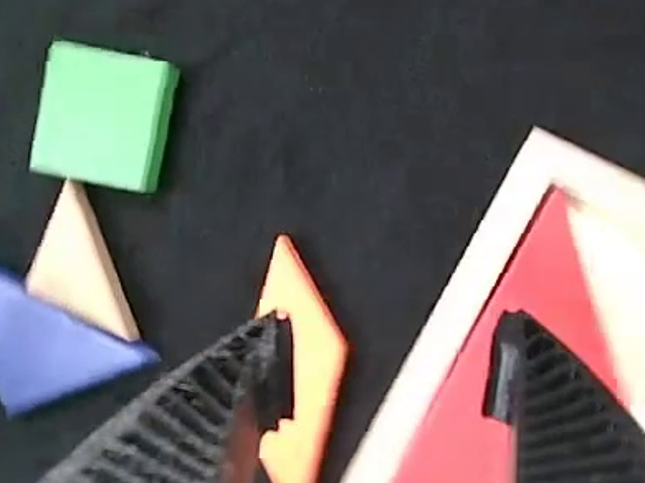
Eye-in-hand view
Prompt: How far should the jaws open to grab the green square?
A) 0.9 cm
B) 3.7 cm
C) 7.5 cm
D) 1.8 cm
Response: B) 3.7 cm

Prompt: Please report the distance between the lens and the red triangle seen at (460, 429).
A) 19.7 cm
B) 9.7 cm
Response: A) 19.7 cm

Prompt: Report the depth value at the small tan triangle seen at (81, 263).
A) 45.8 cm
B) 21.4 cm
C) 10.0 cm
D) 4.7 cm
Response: B) 21.4 cm

